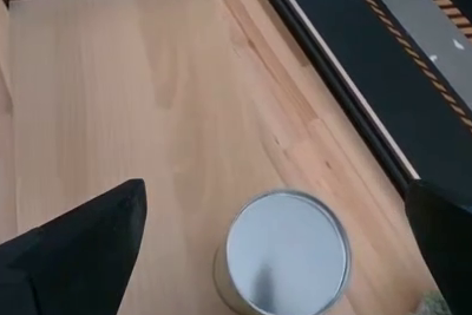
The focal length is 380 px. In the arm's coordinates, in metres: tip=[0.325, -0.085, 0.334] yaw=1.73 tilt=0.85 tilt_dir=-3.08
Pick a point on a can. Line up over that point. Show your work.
Can: pixel (281, 268)
Where the gripper would land: (242, 254)
Offset right in the picture ≈ 0.020 m
Offset up in the picture ≈ -0.006 m
Picture right, in the arm's axes = (cos(yaw), sin(yaw)) = (cos(1.73), sin(1.73)) = (-0.159, 0.987)
Picture up, in the arm's axes = (-sin(yaw), cos(yaw)) = (-0.987, -0.159)
Move = offset right * picture right + offset up * picture up = 0.020 * (-0.159, 0.987) + (-0.006) * (-0.987, -0.159) = (0.003, 0.021) m
New position = tip + move = (0.325, -0.085) + (0.003, 0.021) = (0.328, -0.064) m
Distance to move = sqrt(0.003^2 + 0.021^2) = 0.021 m
Already lined up (within 0.02 m)? 0.021 >= 0.02, so no
